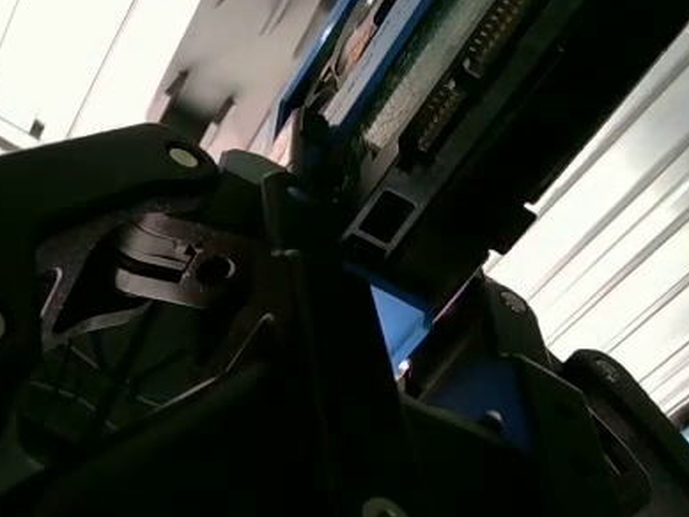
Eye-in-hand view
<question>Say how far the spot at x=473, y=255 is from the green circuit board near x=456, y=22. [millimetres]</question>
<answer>38 millimeters.</answer>
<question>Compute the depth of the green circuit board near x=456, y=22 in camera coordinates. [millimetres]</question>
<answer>110 millimeters.</answer>
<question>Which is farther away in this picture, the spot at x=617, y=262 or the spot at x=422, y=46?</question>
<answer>The spot at x=617, y=262.</answer>
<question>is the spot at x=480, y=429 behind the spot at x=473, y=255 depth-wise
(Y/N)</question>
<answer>N.</answer>
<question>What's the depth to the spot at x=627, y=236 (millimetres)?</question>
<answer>493 millimeters.</answer>
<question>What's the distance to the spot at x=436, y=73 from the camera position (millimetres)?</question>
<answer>108 millimeters.</answer>
